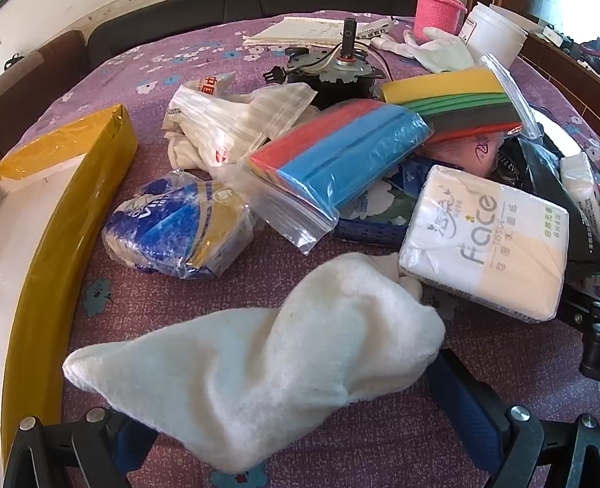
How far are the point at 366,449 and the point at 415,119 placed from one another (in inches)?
5.93

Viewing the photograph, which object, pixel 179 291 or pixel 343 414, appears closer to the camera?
pixel 343 414

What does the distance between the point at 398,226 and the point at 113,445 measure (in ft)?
0.440

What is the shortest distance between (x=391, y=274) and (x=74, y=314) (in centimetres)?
16.3

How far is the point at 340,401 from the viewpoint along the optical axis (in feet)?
0.220

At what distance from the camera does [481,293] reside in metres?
0.085

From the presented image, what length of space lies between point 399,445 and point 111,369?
0.337ft

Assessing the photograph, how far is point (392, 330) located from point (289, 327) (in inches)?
1.16

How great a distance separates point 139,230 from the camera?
0.115 meters

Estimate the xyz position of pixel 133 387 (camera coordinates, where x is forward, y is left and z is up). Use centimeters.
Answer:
(6.0, 4.5, -3.7)

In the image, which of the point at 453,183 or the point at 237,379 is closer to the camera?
the point at 237,379

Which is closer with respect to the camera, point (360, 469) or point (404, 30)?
point (360, 469)

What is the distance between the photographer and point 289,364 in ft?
0.229

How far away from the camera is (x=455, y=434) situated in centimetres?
8.4

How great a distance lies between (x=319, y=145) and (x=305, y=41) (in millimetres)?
339

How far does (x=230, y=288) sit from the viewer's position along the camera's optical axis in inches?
5.03

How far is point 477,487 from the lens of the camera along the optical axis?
0.067m

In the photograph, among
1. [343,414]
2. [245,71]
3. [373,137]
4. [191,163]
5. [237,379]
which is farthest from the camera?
[245,71]

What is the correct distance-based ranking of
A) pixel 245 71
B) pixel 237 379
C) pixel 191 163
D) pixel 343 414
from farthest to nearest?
pixel 245 71, pixel 191 163, pixel 343 414, pixel 237 379

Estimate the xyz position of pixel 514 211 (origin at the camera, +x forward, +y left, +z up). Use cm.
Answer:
(8.7, -8.1, 1.4)

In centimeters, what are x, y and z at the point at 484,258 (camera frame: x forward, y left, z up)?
(8.7, -6.6, -0.4)

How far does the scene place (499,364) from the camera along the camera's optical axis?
9.9 cm

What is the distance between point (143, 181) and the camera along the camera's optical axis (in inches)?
6.89
